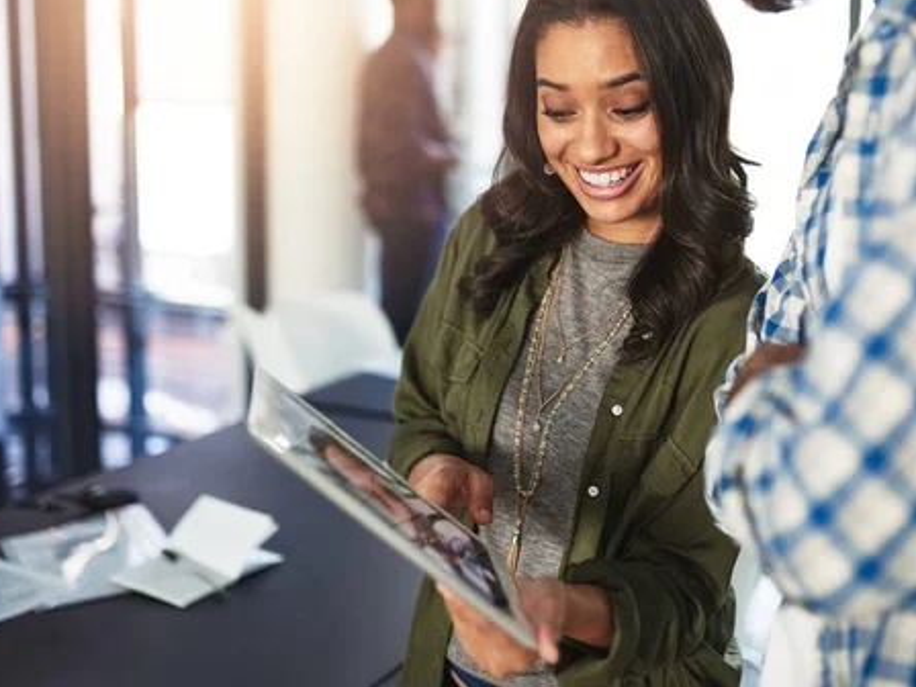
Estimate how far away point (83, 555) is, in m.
1.728
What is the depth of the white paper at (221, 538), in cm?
172.7
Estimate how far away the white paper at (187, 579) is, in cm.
163.4
